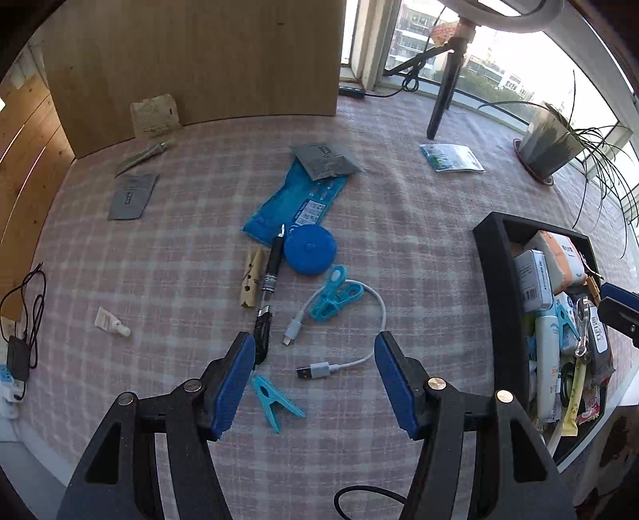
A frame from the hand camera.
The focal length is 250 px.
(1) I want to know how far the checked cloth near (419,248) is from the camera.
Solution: It's roughly 23cm from the lens.
